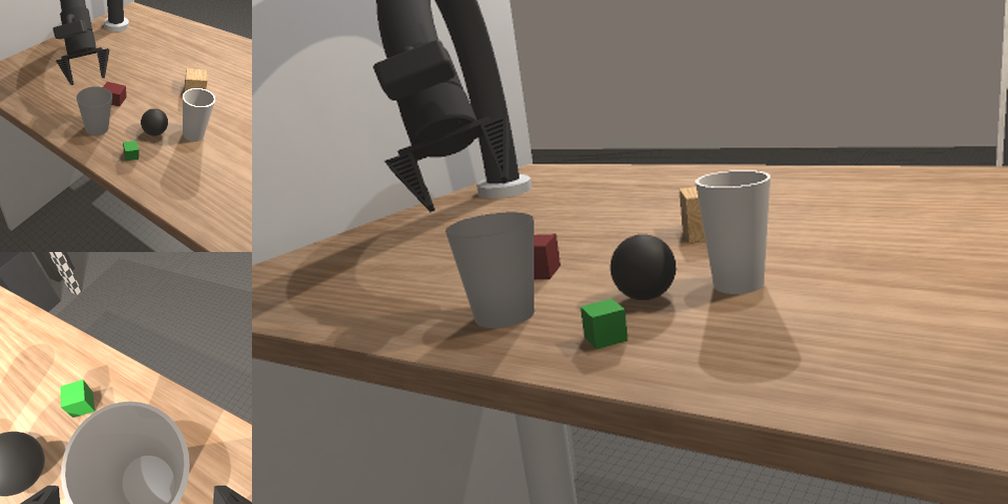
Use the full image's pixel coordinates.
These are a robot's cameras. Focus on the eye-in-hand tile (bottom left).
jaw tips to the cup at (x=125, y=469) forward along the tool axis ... 11cm.
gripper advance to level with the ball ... 9cm.
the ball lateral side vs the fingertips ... Left.
